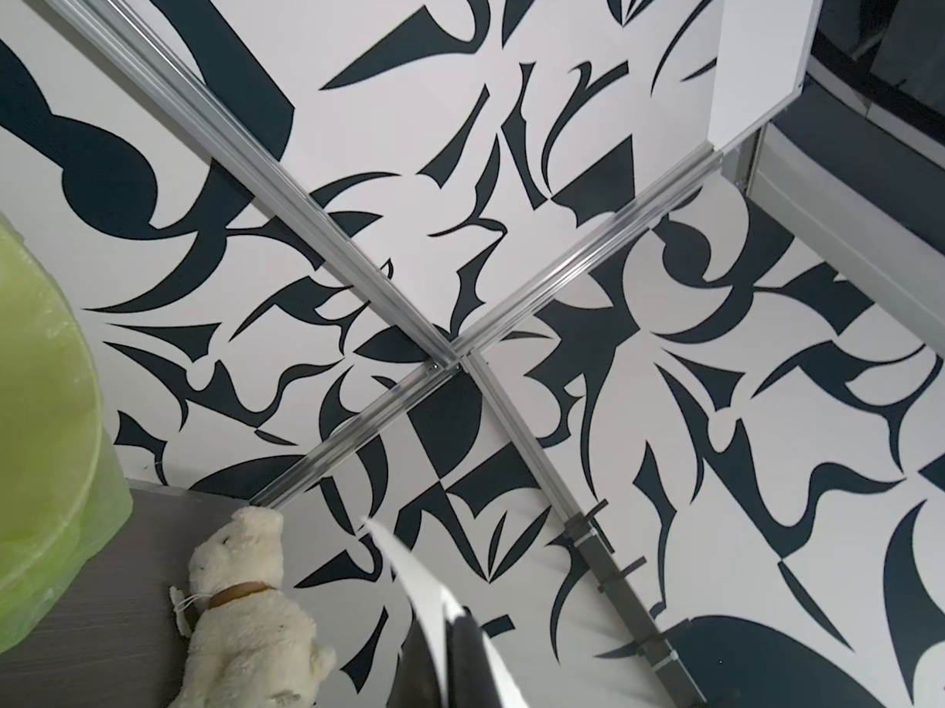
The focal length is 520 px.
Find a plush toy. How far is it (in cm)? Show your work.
Location: (257, 667)
Edge pixels: (197, 624), (331, 647)
Size in pixels = sqrt((331 - 197)^2 + (647 - 624)^2) = 136 px
True size ≈ 15.5 cm
Distance = focal length * true size / size in pixels = 520 * 15.5 / 136 = 59.3 cm
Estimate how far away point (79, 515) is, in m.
0.23
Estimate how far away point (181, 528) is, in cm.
71.8
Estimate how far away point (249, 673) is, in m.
0.55
